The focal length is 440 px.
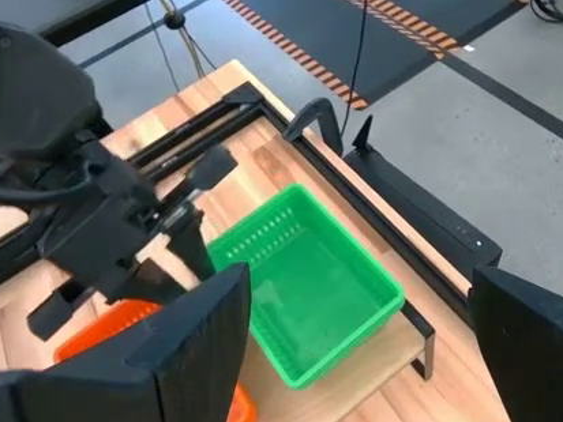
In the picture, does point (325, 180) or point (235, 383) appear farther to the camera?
point (325, 180)

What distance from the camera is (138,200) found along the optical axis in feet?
0.925

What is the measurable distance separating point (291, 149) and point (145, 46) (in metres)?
2.141

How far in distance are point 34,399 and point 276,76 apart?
2199 mm

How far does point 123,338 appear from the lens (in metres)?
0.071

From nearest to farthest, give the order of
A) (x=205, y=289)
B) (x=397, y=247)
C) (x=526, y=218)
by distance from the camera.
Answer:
(x=205, y=289)
(x=397, y=247)
(x=526, y=218)

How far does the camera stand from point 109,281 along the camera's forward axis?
305mm

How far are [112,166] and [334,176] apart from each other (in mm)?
422

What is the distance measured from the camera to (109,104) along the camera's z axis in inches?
91.75

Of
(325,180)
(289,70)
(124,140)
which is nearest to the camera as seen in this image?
(325,180)

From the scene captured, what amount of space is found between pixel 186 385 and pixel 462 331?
0.516 m

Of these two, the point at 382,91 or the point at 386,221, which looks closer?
the point at 386,221

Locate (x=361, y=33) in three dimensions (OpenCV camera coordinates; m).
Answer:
(0.394, -0.869, 2.111)

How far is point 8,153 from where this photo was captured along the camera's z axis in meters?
0.238

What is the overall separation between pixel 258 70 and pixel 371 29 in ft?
1.988

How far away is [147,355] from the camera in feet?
0.210

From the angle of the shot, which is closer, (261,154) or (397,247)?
(397,247)

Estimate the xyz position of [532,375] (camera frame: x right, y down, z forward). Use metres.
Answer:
(0.046, 0.030, 0.076)

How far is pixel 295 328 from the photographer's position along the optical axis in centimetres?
41.2

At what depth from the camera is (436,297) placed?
54.5 cm

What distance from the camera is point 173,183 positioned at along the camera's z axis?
0.764 meters

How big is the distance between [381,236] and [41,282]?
1.744 ft

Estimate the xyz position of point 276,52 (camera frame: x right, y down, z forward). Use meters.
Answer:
(-0.024, -0.807, 2.239)
